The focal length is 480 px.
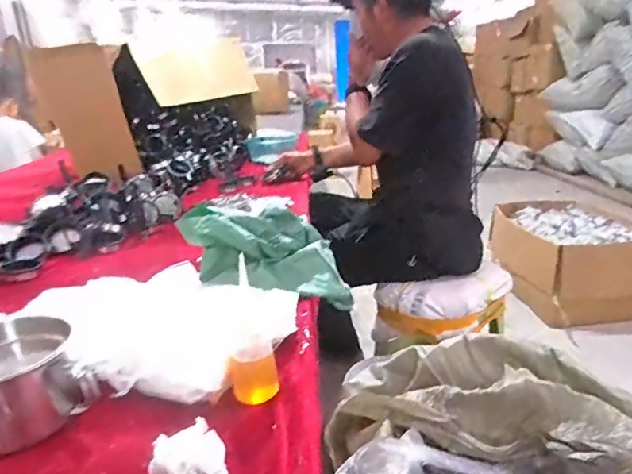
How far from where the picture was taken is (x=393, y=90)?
1.35 metres

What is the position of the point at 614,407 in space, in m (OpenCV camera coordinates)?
(0.396, 0.226, 0.616)

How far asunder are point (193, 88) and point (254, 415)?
1.95m

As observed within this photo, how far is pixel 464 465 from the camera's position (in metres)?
0.57

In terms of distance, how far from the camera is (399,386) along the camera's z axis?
76.7 centimetres

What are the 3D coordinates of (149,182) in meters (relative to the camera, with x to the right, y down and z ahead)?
(-0.445, -0.146, 1.324)

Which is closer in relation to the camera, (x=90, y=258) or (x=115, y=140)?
(x=90, y=258)

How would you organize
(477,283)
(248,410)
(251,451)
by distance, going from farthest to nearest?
(477,283)
(248,410)
(251,451)

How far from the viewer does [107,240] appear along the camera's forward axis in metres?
1.04

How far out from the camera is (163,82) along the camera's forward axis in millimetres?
2157

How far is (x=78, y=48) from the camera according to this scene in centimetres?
158.6

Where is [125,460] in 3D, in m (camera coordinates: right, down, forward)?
(-0.177, 0.209, 0.453)

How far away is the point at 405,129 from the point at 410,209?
0.24 metres

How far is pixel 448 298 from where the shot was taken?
1.31 metres

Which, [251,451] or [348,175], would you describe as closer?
[251,451]

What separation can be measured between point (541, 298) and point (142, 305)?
193.7cm

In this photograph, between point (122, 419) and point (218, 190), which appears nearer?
point (122, 419)

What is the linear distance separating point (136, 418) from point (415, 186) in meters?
1.11

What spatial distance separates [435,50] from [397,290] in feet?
2.17

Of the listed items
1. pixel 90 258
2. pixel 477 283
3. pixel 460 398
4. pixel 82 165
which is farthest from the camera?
pixel 82 165

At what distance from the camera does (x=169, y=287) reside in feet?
2.47

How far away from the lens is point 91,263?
0.98m

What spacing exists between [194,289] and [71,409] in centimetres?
25.8
